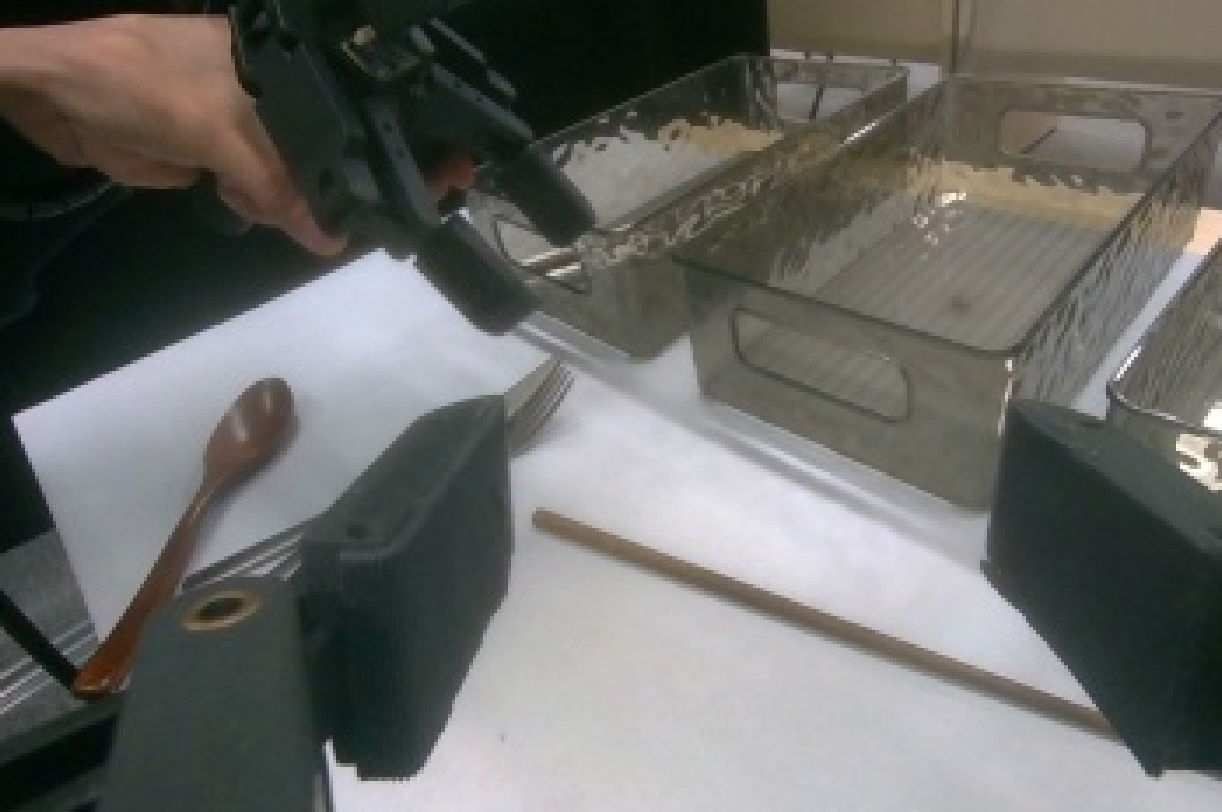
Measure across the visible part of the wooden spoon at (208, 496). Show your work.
True span ≈ 17.2 cm
Edge pixels: (75, 692), (286, 383)
Span in pixels = sqrt((286 - 75)^2 + (692 - 383)^2) = 374 px
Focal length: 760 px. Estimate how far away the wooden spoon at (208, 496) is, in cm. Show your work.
Depth = focal length * true span / span in pixels = 760 * 17.2 / 374 = 35.0 cm
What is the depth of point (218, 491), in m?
0.37
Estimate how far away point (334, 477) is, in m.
0.37
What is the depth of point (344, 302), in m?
0.51
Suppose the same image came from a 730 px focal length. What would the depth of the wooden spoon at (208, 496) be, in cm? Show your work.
Depth = focal length * true span / span in pixels = 730 * 17.2 / 374 = 33.6 cm
